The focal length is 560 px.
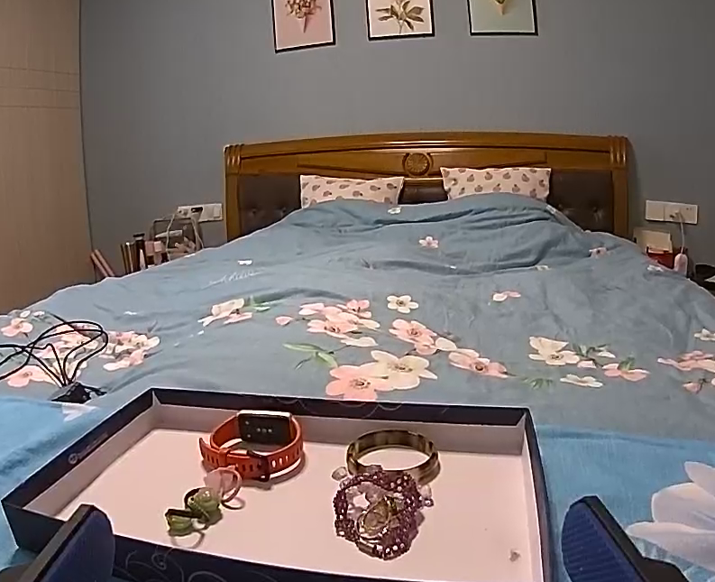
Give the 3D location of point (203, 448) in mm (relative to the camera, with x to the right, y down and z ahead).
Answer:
(-106, 107, 360)

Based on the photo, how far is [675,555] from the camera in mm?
240

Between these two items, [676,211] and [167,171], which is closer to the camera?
[676,211]

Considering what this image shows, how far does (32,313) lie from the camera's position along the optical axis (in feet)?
3.822

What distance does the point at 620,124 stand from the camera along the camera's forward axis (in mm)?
2137

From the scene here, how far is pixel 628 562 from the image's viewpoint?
0.256 ft

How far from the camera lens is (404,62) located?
231.5 centimetres

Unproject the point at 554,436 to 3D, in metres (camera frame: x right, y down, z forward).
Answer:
(0.144, 0.102, 0.375)

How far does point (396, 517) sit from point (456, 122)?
2.239m

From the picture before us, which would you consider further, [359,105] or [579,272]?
[359,105]

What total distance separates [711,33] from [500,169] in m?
1.258

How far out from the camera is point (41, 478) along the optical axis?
292 mm

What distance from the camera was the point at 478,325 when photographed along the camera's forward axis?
99.4 cm

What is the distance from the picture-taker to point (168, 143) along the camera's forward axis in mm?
2672

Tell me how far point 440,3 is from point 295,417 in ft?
7.591

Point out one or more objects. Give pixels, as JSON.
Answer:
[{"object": "smartwatch", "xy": [253, 444]}]

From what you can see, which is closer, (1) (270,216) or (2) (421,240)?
(2) (421,240)

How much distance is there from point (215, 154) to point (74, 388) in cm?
208.9
